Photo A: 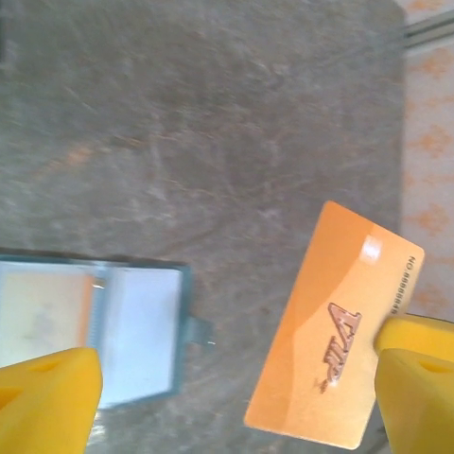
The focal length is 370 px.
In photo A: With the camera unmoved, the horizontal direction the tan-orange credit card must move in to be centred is left.
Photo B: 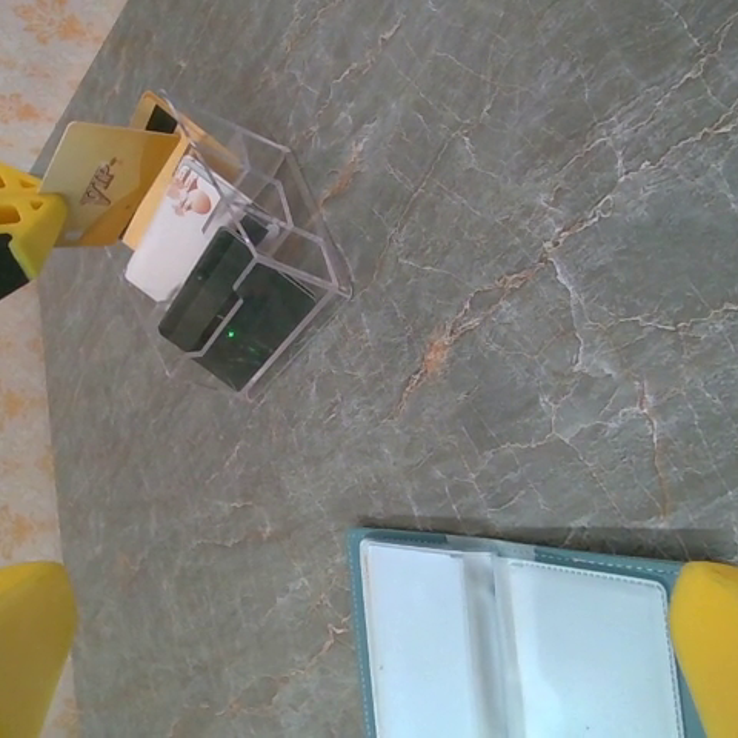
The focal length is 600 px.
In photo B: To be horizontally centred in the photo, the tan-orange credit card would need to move right.
